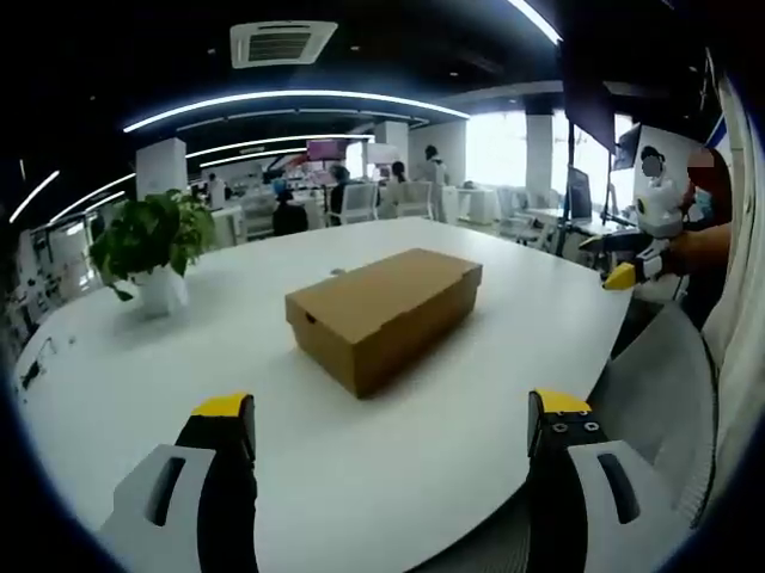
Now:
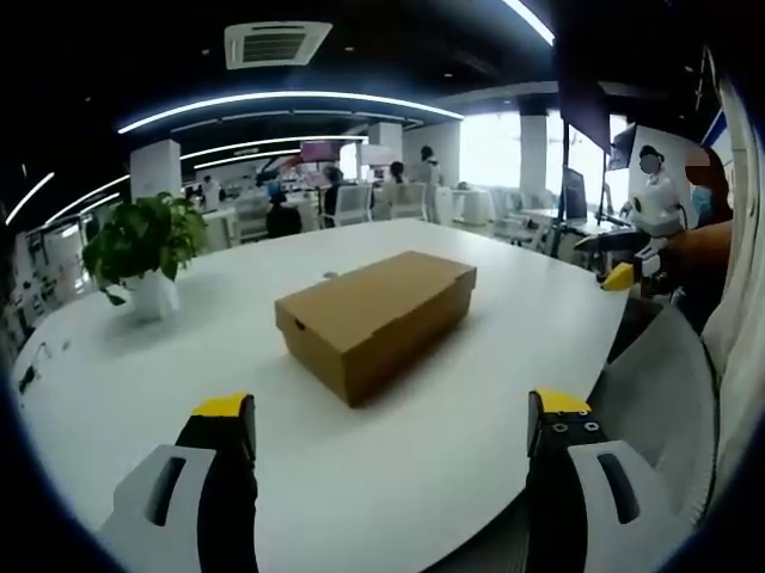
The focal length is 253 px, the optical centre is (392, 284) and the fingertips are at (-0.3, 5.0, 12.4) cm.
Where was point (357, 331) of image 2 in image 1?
[366, 324]
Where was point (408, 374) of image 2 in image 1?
[413, 369]
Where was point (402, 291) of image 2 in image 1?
[408, 287]
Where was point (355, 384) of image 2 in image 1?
[364, 377]
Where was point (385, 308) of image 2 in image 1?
[392, 303]
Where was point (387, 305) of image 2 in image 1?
[394, 300]
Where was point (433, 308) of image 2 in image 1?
[439, 304]
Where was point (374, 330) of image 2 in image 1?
[382, 323]
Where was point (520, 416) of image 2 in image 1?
[521, 414]
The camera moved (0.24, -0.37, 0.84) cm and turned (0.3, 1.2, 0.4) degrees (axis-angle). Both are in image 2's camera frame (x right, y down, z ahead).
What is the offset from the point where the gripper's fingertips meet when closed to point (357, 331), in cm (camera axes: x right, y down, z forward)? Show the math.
Match in image 1: (366, 324)
Lens distortion: small
With the camera's turn undone = (366, 324) rotated by (-0.3, -1.2, -0.4) degrees = (361, 326)
Disparity in y = 326 - 331 = -5 px, too small to triangulate
Estimated depth ≈ 26.0 cm
Right of the camera = (x - centre x) · depth / focal length = (357 - 392) · 26.0 / 253 = -3.6 cm
Down from the camera = (y - centre y) · depth / focal length = (331 - 284) · 26.0 / 253 = 4.8 cm
From the fingertips = (right, down, depth) - fingertips = (-3.6, 4.8, 26.0) - (-0.3, 5.0, 12.4) = (-3.3, -0.2, 13.6) cm
Is that point where the fingertips would close? no
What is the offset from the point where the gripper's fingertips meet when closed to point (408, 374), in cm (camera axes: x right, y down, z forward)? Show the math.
Match in image 1: (413, 369)
Lens distortion: small
With the camera's turn undone = (413, 369) rotated by (-0.3, -1.2, -0.4) degrees = (408, 370)
Disparity in y = 370 - 374 = -4 px, too small to triangulate
Estimated depth ≈ 32.2 cm
Right of the camera ≈ 2.2 cm
Down from the camera ≈ 12.0 cm
From the fingertips = (right, down, depth) - fingertips = (2.2, 12.0, 32.2) - (-0.3, 5.0, 12.4) = (2.5, 7.0, 19.8) cm
Is that point where the fingertips would close? no
